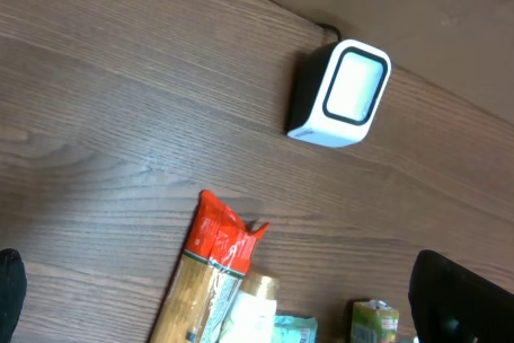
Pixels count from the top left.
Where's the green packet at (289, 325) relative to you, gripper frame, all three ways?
right 0.098m, down 0.338m, forward 0.239m
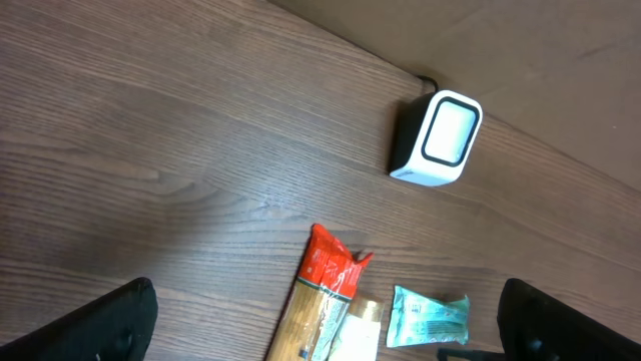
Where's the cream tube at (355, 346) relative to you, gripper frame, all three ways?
right 0.042m, down 0.288m, forward 0.201m
